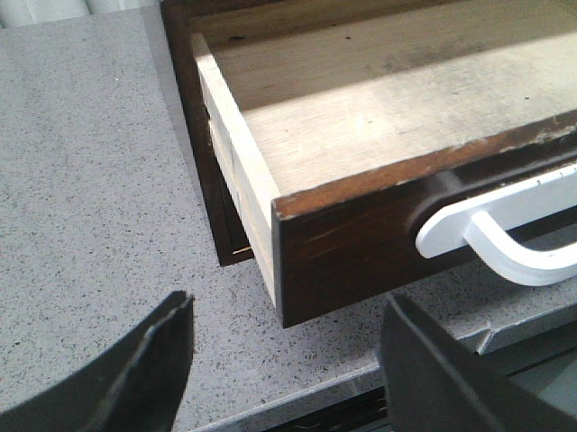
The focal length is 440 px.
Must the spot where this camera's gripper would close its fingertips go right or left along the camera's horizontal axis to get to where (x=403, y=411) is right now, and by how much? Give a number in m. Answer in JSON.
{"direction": "right", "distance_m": 0.025}

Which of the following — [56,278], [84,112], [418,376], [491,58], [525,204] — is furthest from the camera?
[84,112]

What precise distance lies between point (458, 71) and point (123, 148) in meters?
0.323

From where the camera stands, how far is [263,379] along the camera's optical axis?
0.960 feet

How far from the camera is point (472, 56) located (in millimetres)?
326

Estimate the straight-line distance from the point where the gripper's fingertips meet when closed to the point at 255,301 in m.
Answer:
0.221

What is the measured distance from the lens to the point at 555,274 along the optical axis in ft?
0.521

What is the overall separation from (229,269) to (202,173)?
10.2 centimetres

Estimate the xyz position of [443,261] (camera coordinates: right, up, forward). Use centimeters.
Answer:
(6.9, -2.8, 19.9)

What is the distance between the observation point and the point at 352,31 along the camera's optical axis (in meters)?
0.346

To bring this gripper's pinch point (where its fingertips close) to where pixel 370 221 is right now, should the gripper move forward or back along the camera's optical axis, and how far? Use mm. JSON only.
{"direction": "forward", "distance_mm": 38}

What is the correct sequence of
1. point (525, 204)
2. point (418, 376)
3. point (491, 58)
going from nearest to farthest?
point (418, 376) → point (525, 204) → point (491, 58)

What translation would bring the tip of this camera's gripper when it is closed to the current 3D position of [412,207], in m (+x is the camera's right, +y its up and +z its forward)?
(0.044, 0.030, 0.042)

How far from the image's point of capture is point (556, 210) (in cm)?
19.0

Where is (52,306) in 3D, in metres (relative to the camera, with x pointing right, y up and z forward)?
(-0.175, -0.081, 0.333)

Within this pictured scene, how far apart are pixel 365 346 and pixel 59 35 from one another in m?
0.588

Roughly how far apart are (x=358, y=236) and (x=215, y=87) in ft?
0.342

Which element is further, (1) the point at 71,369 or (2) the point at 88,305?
(2) the point at 88,305

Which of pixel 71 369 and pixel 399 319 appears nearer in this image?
pixel 399 319

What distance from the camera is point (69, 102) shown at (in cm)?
51.4

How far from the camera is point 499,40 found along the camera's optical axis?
33.9 cm

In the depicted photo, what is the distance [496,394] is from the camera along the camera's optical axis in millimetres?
71

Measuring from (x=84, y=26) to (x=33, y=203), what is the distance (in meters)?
0.349

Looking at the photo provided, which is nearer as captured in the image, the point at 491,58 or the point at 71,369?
the point at 71,369

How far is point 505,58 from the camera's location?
323mm

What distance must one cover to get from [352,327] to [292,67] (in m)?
0.189

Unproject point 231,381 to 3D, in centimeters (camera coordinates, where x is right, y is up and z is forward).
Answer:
(-3.8, -12.0, 29.3)
